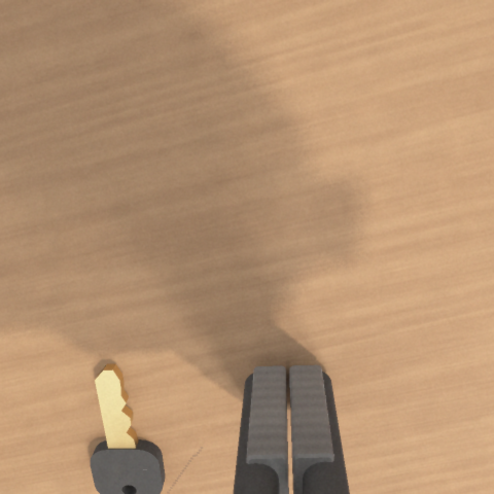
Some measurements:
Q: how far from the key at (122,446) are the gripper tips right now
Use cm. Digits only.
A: 4.6
